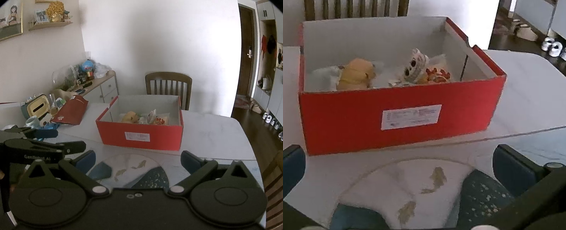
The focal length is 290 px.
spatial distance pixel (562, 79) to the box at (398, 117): 44.8 centimetres
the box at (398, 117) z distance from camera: 38.7 centimetres
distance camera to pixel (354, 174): 37.3 centimetres
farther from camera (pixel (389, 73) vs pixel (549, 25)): Pixel (549, 25)
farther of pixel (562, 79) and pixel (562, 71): Pixel (562, 71)
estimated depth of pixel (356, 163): 38.7 centimetres
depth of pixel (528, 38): 264.5 centimetres
